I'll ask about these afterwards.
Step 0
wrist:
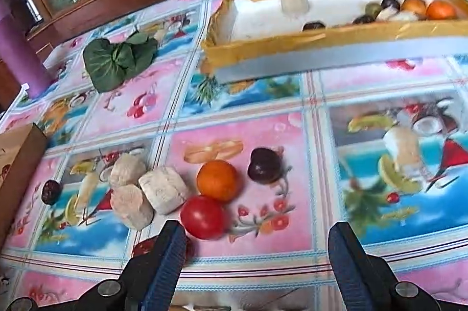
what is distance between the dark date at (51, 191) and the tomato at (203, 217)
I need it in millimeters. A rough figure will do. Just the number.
200
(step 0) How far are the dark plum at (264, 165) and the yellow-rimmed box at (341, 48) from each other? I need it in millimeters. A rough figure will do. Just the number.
141
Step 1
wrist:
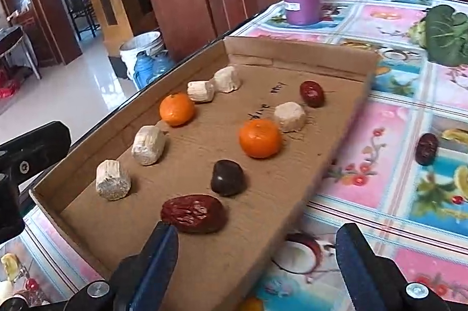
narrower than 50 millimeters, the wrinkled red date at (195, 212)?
Yes.
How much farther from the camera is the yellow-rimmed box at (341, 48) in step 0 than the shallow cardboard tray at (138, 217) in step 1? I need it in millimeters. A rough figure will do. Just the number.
46
